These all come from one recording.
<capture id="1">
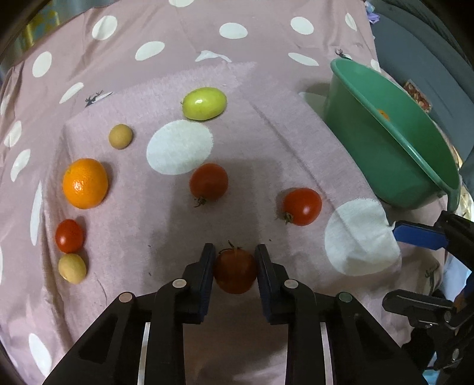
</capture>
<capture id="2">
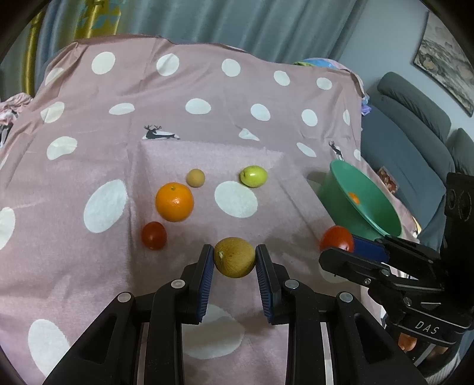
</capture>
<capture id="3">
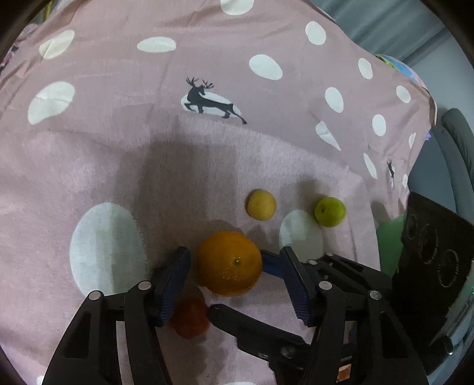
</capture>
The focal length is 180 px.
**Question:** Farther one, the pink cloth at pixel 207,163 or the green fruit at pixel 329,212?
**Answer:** the green fruit

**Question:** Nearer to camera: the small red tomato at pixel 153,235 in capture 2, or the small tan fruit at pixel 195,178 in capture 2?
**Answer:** the small red tomato

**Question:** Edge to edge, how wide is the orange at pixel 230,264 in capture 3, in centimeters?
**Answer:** about 4.4 cm

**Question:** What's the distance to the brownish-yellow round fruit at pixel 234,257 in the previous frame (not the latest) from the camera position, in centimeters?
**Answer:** about 10.6 cm

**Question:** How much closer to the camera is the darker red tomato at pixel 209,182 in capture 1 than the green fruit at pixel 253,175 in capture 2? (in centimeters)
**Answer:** 15.5 cm

